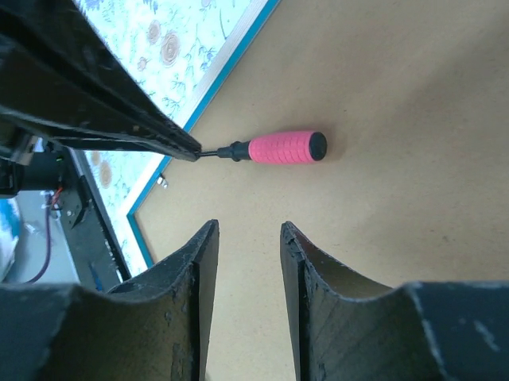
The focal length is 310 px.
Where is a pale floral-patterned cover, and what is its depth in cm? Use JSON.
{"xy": [167, 41], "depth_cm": 33.5}
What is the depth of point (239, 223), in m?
0.262
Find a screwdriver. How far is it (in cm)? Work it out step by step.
Position in the image: (292, 147)
Endpoints: (261, 136), (262, 163)
Span in the image = √((262 - 261)² + (163 - 136)²) = 27 px
Actual span ≈ 1.9 cm
Distance = focal length · actual span / span in the image = 310 · 1.9 / 27 = 21.8 cm
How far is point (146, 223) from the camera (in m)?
0.354
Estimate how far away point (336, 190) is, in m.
0.205
